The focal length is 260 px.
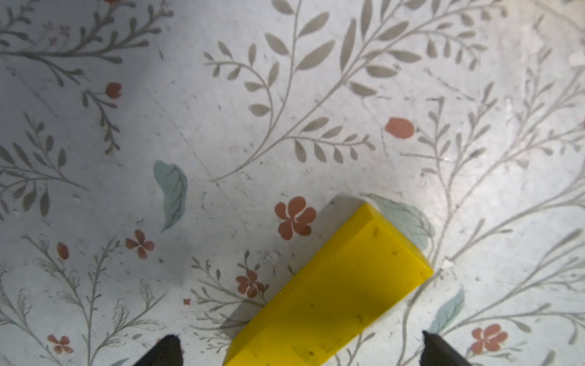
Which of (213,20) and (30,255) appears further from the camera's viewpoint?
(30,255)

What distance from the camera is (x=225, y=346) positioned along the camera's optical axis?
0.123 m

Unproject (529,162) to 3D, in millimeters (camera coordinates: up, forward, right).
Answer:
(6, 84, 77)

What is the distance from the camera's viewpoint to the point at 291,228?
10.1cm

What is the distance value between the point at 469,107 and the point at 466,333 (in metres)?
0.086

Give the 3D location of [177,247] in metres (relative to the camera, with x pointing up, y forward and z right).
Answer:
(-0.025, 0.110, -0.048)

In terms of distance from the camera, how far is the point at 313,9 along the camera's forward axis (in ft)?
0.264

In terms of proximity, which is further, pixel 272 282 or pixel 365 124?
pixel 272 282

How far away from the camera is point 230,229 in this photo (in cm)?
10.4

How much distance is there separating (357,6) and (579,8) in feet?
0.196

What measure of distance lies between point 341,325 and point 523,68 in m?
0.096

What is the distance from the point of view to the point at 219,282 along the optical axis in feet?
0.369

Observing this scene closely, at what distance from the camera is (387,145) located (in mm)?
88

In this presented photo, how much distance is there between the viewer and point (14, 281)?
0.126 meters

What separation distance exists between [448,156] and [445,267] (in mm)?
41

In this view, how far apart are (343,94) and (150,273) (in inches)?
4.14

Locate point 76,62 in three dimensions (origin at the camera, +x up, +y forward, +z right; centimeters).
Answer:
(3.8, 9.3, -7.3)

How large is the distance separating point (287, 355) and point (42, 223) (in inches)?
4.56

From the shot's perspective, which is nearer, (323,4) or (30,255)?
(323,4)

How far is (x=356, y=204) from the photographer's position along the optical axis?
95 millimetres

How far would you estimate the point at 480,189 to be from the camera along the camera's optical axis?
0.089m
